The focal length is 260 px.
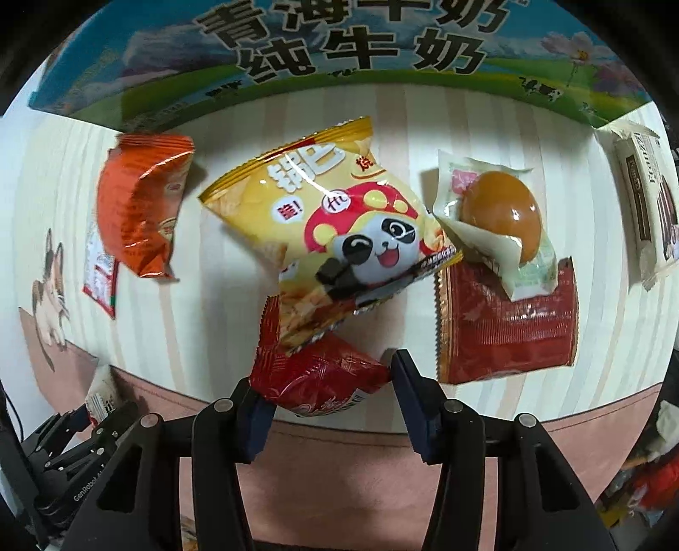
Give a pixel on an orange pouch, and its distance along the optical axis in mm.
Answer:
[136, 204], 102 mm

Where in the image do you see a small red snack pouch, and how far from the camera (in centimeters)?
(314,377), 8.4 centimeters

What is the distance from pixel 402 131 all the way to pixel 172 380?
19.6 centimetres

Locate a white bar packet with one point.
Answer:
(649, 199)

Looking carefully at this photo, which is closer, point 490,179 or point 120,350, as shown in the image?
point 490,179

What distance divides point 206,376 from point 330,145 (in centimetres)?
13.7

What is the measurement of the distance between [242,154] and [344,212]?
7.4cm

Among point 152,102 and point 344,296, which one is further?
point 152,102

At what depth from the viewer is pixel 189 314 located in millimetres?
130

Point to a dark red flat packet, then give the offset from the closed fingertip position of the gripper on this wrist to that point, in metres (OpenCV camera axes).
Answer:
[505, 326], offset (0.076, -0.019, -0.028)

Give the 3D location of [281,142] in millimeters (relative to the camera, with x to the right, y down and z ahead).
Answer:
(-26, -69, 108)

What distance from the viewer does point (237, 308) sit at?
12.4cm

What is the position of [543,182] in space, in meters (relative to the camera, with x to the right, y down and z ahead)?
(0.101, -0.052, 0.091)

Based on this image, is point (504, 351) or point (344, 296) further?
point (504, 351)

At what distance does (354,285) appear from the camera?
0.072 metres

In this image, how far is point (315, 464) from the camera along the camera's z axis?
132 millimetres

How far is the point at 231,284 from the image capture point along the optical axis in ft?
0.402

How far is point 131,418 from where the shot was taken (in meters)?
0.148

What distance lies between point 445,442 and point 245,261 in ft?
0.364

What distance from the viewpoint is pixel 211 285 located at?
125mm

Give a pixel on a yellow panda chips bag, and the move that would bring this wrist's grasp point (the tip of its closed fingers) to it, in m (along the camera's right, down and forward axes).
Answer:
(335, 237), offset (-0.001, -0.051, -0.054)

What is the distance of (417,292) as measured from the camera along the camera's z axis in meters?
0.111

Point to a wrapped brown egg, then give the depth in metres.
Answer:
(501, 212), 0.080 metres
